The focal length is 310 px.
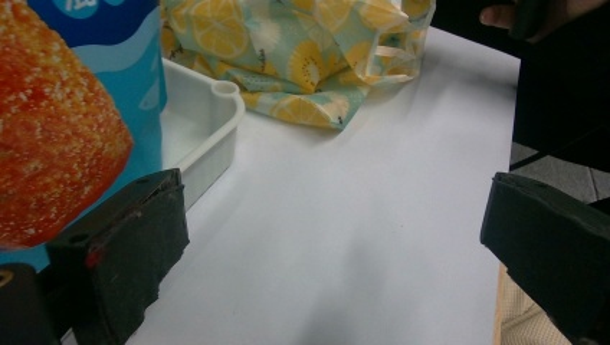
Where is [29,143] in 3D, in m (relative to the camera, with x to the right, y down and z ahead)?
(-0.086, -0.009, 0.096)

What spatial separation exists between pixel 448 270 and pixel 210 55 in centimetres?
21.1

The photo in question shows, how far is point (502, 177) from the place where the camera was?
86mm

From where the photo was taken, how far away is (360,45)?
0.220 m

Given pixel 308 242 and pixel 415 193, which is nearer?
pixel 308 242

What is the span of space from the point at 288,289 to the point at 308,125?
12.8cm

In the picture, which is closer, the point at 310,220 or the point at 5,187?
the point at 5,187

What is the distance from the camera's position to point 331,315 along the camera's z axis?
0.469 ft

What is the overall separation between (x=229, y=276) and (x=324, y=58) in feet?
0.576

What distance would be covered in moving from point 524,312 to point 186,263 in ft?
0.577

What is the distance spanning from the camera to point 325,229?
0.175m

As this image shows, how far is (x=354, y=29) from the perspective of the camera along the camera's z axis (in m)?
0.210

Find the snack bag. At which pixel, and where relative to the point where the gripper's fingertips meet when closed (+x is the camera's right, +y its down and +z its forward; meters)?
(65, 108), offset (-0.089, -0.029, -0.011)

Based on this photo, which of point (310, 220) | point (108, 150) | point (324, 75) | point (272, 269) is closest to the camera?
point (108, 150)

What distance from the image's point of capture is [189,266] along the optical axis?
14.7 cm

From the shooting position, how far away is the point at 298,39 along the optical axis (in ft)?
0.716

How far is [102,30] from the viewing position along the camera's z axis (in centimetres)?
10.6

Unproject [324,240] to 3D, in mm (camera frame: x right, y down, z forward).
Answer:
(10, 37, 170)

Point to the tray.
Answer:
(209, 130)
